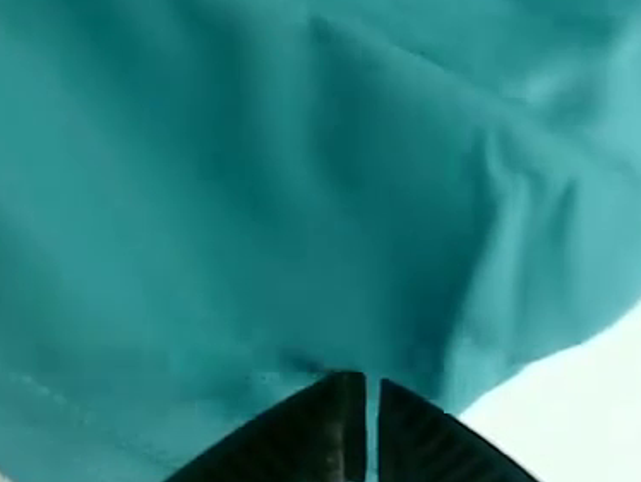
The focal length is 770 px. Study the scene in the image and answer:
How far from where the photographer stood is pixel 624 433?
0.132m

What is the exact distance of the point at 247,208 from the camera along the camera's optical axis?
12.7 centimetres

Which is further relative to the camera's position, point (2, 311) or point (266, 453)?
point (2, 311)

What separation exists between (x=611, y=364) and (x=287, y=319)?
57 millimetres

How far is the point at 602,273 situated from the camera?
0.122m

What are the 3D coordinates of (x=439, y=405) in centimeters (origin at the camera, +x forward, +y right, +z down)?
(12.8, 2.0, 2.8)

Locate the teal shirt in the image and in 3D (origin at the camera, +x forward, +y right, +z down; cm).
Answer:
(184, 136), at (12.5, -2.1, -1.6)

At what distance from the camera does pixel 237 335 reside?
133 mm

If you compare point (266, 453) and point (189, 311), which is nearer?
point (266, 453)

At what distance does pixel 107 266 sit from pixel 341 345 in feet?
0.132

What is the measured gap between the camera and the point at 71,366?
0.442 feet

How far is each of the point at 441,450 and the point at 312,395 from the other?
0.025 meters

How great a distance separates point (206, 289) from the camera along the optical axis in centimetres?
13.1

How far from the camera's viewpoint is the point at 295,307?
0.130 metres

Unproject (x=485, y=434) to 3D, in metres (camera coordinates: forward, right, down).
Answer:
(0.133, 0.029, 0.034)

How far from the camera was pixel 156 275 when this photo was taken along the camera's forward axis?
131 millimetres
